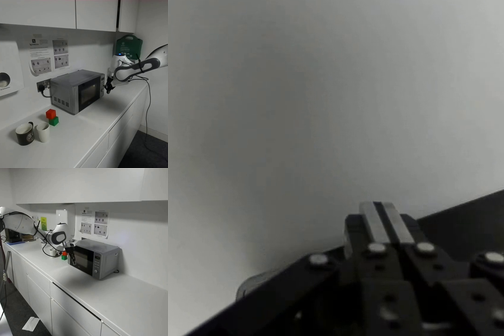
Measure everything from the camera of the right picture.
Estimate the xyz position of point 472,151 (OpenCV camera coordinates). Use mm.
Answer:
(103, -12, 322)

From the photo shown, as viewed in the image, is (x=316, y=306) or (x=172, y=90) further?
(x=172, y=90)

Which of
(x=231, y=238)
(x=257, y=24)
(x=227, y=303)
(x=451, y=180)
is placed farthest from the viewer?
(x=227, y=303)

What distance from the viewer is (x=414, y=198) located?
0.345 metres

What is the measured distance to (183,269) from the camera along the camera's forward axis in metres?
0.380

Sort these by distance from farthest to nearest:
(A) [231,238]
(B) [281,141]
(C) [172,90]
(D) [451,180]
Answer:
(A) [231,238] > (D) [451,180] > (B) [281,141] > (C) [172,90]

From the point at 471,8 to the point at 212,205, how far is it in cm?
23.9

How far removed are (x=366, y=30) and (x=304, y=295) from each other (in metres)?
0.201

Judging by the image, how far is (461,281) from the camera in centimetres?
10.7

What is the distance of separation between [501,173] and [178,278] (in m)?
0.308

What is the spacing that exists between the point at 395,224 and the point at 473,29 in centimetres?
17.1

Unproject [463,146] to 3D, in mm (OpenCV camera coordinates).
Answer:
(95, -16, 318)

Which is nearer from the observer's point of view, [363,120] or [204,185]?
[363,120]

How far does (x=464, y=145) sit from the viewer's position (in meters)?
0.318

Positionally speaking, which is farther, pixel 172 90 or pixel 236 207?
pixel 236 207

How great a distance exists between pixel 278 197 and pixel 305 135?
0.064 meters

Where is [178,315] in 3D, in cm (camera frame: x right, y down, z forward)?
(-17.0, 16.0, 42.1)

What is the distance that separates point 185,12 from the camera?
0.248 m

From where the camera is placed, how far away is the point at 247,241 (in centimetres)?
36.2

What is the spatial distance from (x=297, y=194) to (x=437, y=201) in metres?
0.117

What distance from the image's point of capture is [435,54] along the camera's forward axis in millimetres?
276

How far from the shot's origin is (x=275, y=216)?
34.8cm

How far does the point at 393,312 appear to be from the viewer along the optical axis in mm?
92
